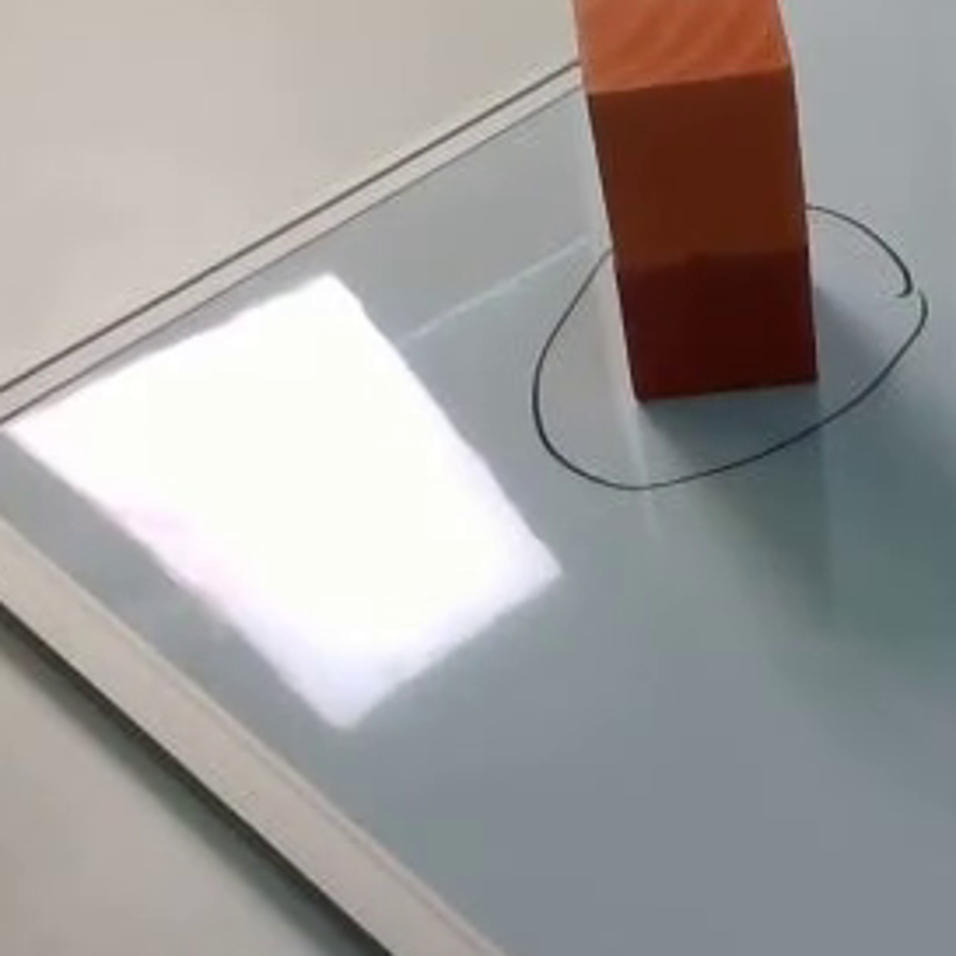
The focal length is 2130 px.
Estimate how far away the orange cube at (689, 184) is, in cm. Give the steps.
True span ≈ 4.7 cm
Edge pixels: (604, 196), (799, 169)
Span in the image = √((799 − 604)² + (196 − 169)²) = 197 px
Distance from the camera = focal length × true span ÷ span in the image = 2130 × 4.7 ÷ 197 = 50.8 cm
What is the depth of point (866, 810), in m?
0.47
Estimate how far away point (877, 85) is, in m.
0.67
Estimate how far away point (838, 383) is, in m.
0.57
